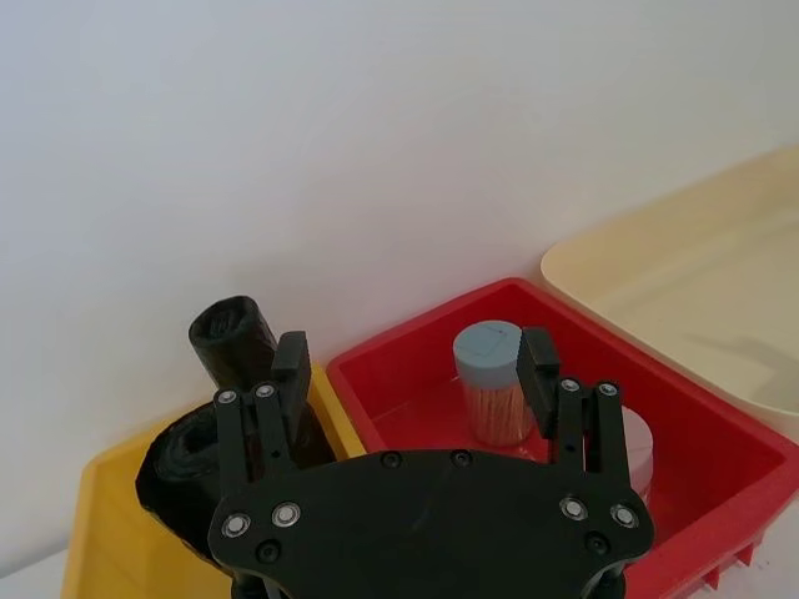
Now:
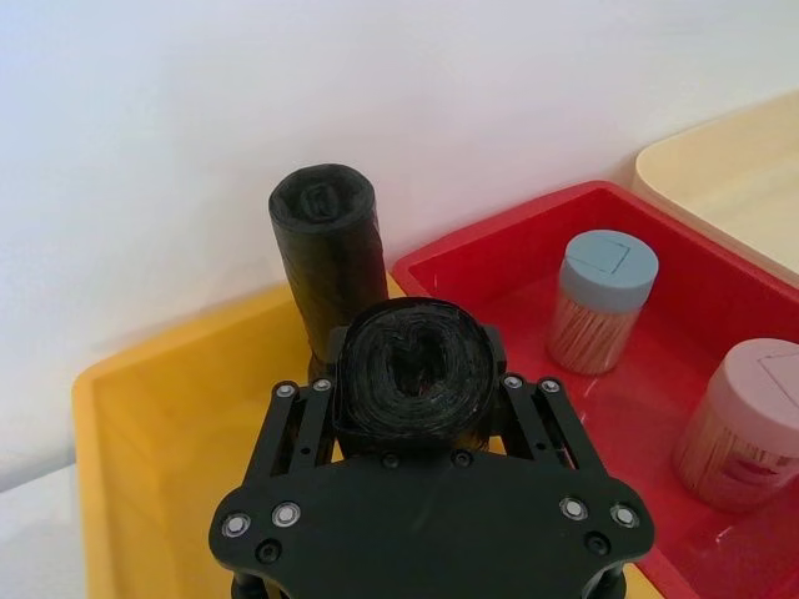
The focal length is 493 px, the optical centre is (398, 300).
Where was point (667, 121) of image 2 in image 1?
[570, 221]
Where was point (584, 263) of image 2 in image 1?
[466, 350]
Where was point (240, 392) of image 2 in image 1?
hidden
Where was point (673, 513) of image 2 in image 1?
hidden
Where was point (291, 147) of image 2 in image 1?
[232, 285]
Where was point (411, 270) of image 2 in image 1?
[340, 368]
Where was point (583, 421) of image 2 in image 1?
hidden
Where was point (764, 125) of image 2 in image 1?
[679, 210]
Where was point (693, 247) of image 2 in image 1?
[574, 327]
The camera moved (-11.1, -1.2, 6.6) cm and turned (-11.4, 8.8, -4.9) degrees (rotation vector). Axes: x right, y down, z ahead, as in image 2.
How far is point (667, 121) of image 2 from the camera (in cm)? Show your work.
Match in image 1: (570, 221)
Lens distortion: small
Without the rotation = (570, 221) rotated by (11.4, -8.8, 4.9) degrees = (505, 134)
Disparity in x = 505 - 667 = -162 px
Pixels from centre = 505 - 398 = 107 px
Depth = (focal length * move right - pixels from centre * move ahead) / disparity = (493 * (-11.1) - 107 * 6.6) / (-162) = (-5472.3 - 706.2) / (-162) = -6178.5 / (-162) = 38.1 cm
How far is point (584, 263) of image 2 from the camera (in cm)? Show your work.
Match in image 1: (466, 350)
Lens distortion: small
Without the rotation = (466, 350) rotated by (11.4, -8.8, 4.9) degrees = (389, 254)
Disparity in x = 389 - 584 = -195 px
Pixels from centre = 389 - 398 = -9 px
Depth = (focal length * move right - pixels from centre * move ahead) / disparity = (493 * (-11.1) - (-9) * 6.6) / (-195) = (-5472.3 - (-59.4)) / (-195) = -5412.9 / (-195) = 27.8 cm
